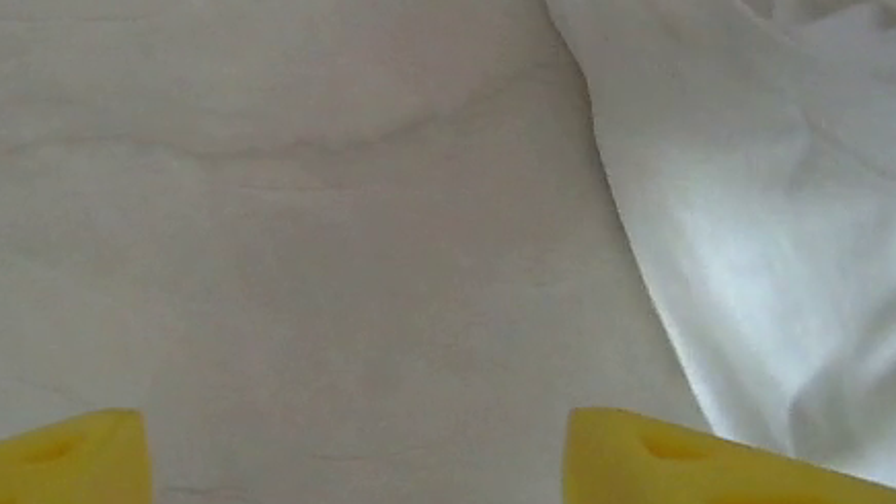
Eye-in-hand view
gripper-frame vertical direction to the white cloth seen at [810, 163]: down
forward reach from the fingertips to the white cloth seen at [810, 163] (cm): 22.1
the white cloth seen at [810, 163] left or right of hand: right
